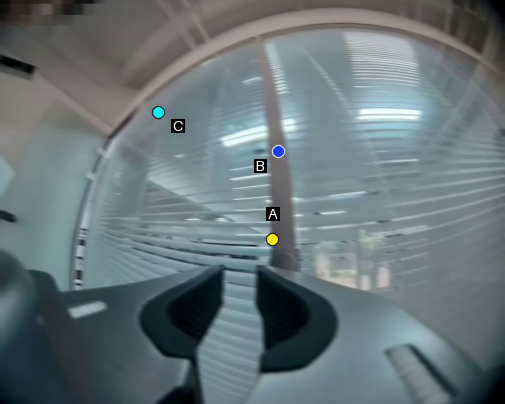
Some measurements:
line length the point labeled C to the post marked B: 806 mm.
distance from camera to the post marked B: 222 mm.
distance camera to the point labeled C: 595 mm.
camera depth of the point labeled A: 183 mm.
